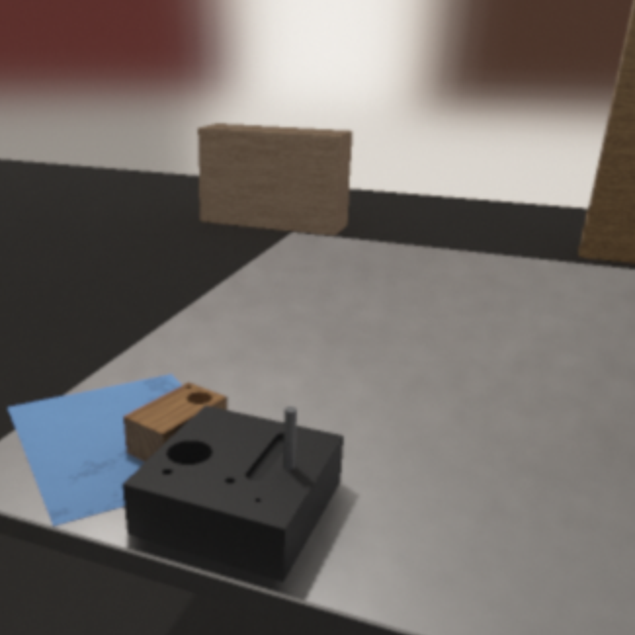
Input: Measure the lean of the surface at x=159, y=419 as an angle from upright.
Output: 89 deg
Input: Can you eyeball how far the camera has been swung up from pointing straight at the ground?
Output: 69 deg
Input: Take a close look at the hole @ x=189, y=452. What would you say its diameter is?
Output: 44 millimeters
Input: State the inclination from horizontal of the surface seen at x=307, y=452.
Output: 0 deg
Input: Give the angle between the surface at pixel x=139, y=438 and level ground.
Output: 90 deg
